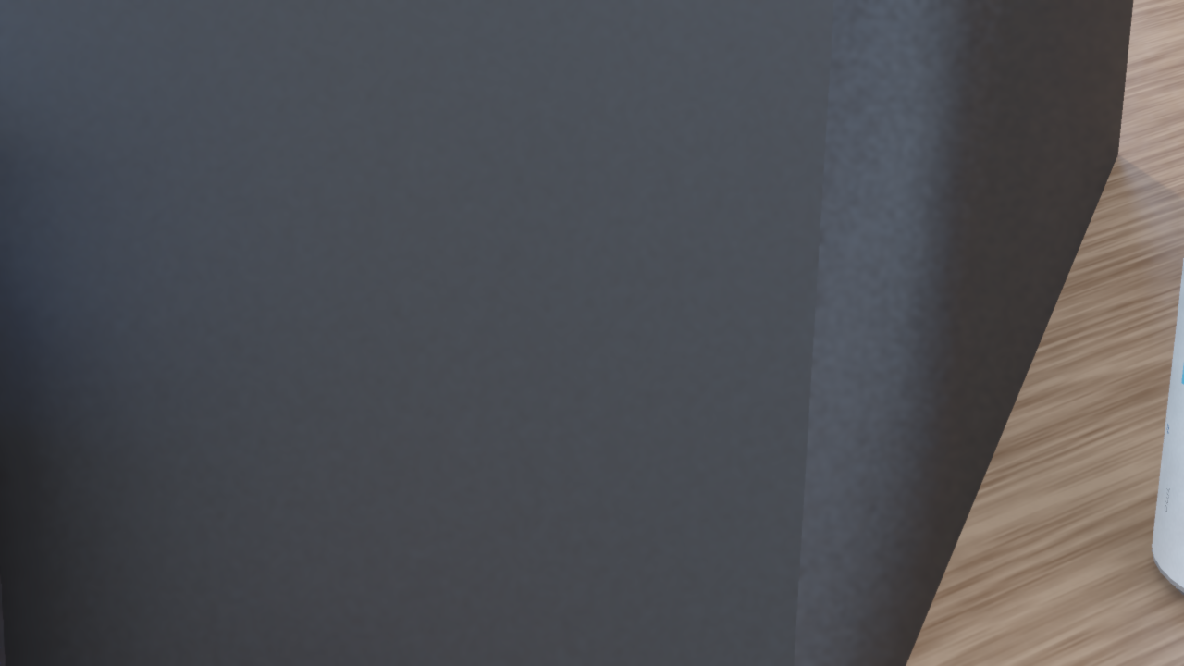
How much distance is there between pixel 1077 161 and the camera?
2.463ft

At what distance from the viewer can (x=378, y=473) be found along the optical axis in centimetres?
47.8

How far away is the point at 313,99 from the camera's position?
0.458m

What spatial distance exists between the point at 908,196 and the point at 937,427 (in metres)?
0.081

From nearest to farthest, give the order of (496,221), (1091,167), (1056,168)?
(496,221) < (1056,168) < (1091,167)

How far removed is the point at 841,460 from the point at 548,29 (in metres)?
0.088

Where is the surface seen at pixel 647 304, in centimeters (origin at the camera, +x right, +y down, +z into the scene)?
(0.8, -0.4, 45.5)

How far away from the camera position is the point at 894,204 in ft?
1.644

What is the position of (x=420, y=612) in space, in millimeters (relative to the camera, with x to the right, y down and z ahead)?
(-26, 43, 485)

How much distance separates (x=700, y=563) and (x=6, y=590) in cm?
11.7

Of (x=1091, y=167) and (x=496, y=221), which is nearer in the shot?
(x=496, y=221)

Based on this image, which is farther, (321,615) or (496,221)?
(321,615)

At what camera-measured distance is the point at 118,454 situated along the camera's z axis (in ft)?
1.609

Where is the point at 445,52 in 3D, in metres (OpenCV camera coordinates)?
(-0.021, -0.040, 0.449)

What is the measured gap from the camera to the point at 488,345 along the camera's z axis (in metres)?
0.465

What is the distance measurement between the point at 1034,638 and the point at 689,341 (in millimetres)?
168

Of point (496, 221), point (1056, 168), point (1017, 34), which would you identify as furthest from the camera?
point (1056, 168)

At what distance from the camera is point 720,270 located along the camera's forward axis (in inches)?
17.69

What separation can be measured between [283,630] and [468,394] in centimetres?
5.4

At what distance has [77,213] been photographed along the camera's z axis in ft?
1.562

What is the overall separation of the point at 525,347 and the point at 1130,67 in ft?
1.599

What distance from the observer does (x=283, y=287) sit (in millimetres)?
471
